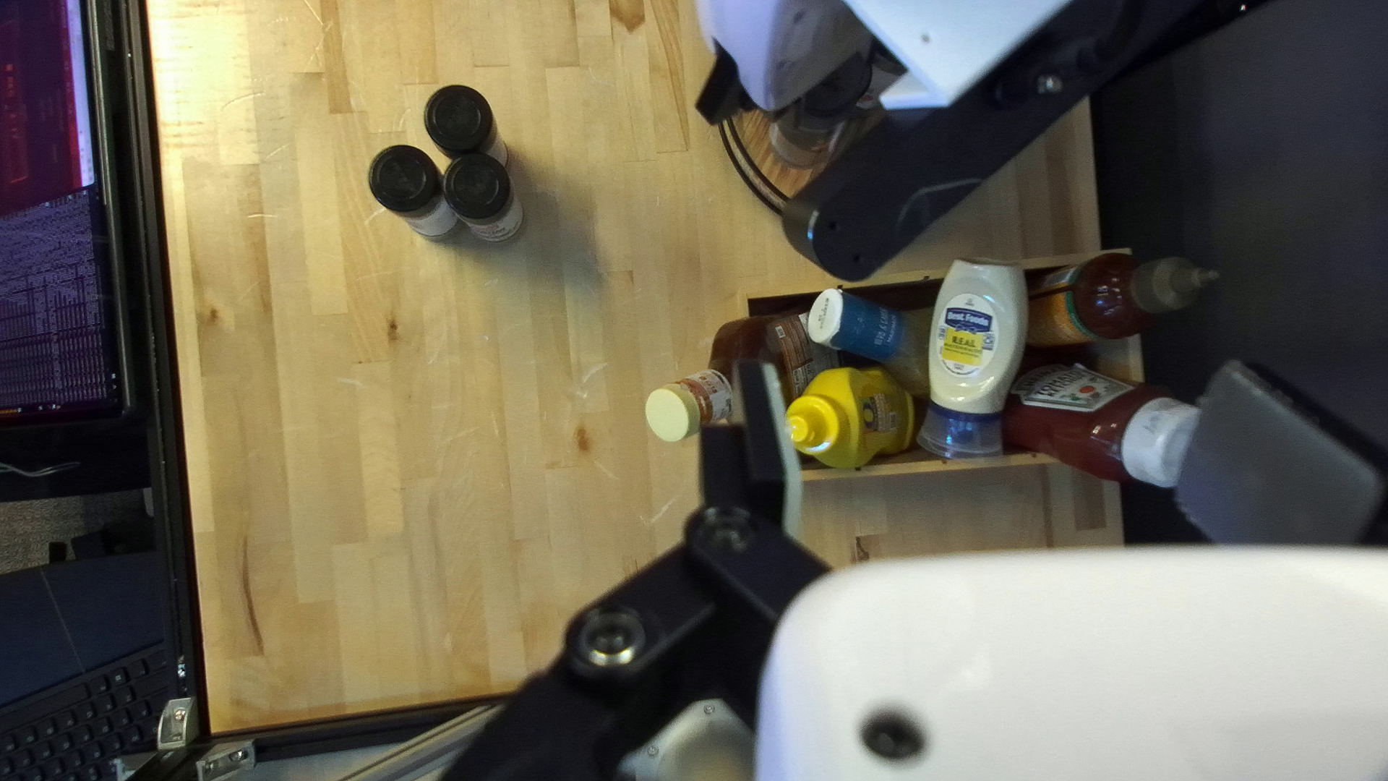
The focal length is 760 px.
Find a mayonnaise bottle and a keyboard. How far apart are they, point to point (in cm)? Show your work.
Mayonnaise bottle: pixel (980, 304), depth ~ 50.9 cm
Keyboard: pixel (89, 722), depth ~ 74.7 cm
Offset across the image ~ 87.4 cm
Depth offset = 74.7 - 50.9 = 23.8 cm
Straight-line distance = sqrt(offset across the image**2 + depth offset**2) = sqrt(87.4**2 + 23.8**2) = 90.6 cm
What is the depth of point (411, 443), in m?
0.605
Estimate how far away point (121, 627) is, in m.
0.773
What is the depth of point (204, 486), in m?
0.588
